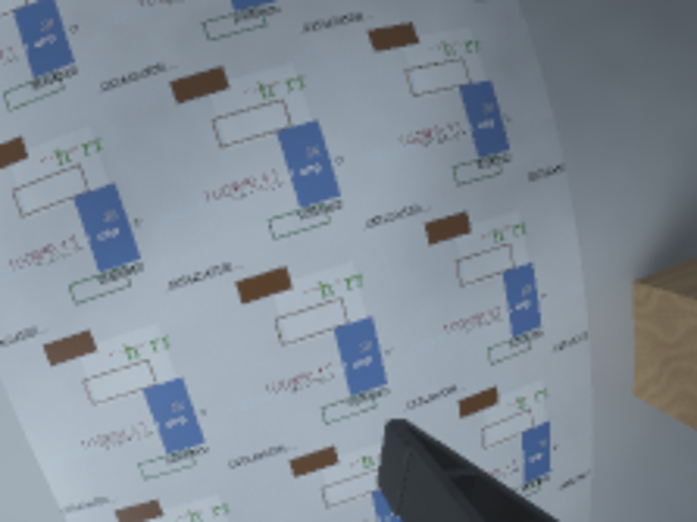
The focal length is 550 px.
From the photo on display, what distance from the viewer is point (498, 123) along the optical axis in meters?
0.186

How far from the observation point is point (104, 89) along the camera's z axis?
0.488ft

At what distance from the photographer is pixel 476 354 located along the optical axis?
0.195 m

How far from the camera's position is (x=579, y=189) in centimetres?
20.0

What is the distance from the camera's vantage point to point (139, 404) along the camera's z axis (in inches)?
6.41

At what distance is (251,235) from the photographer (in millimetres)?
167

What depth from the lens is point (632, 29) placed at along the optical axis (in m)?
0.201

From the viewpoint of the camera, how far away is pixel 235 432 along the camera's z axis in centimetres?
17.3
